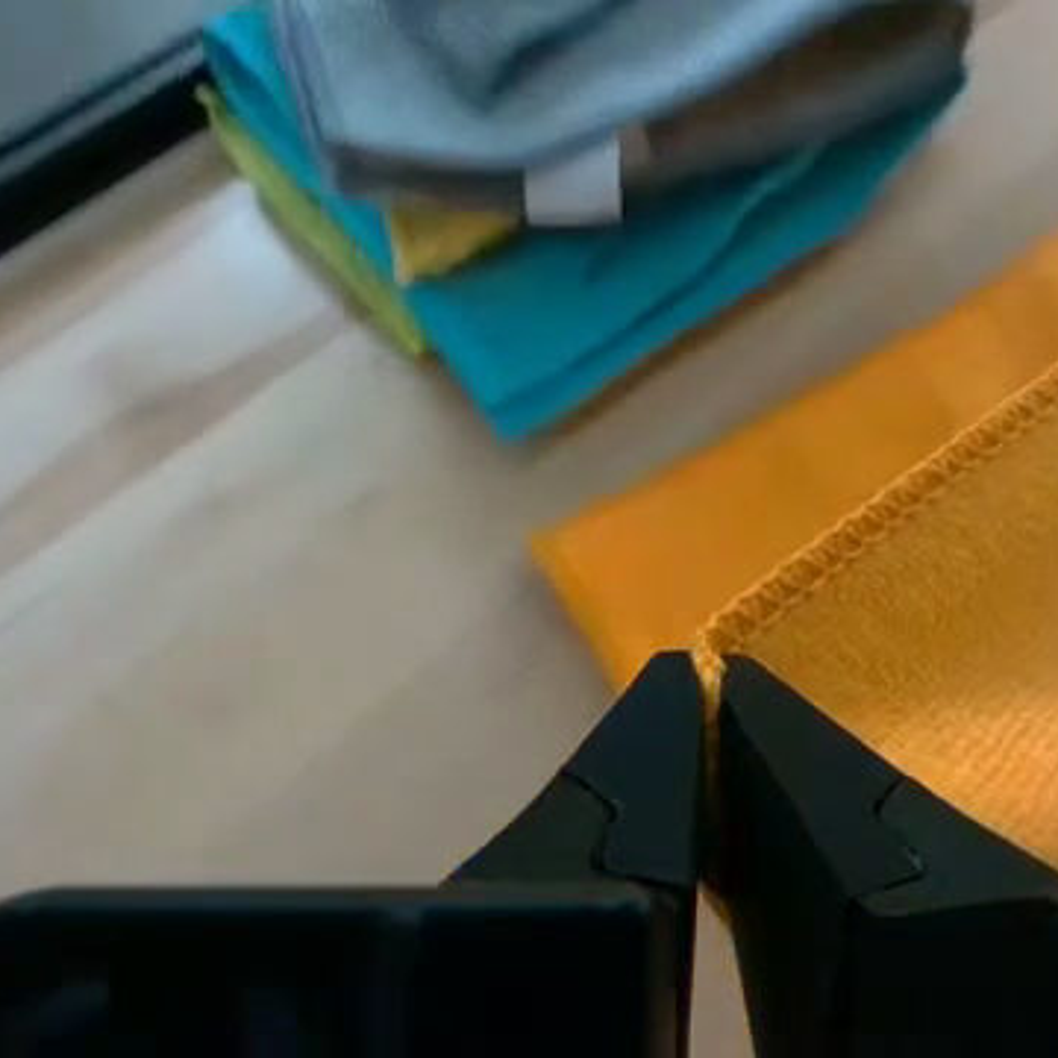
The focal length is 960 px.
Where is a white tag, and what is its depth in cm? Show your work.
Position in the image: (571, 189)
Edge pixels: (523, 187), (617, 181)
Apparent size = sqrt((617 - 523)^2 + (187 - 181)^2) = 94 px
True size ≈ 2.0 cm
Depth = focal length * true size / apparent size = 960 * 2.0 / 94 = 20.4 cm
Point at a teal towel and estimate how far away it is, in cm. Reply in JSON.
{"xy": [556, 310], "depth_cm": 22.0}
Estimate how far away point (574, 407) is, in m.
0.237
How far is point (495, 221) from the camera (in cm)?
21.7
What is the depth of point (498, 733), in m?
0.202
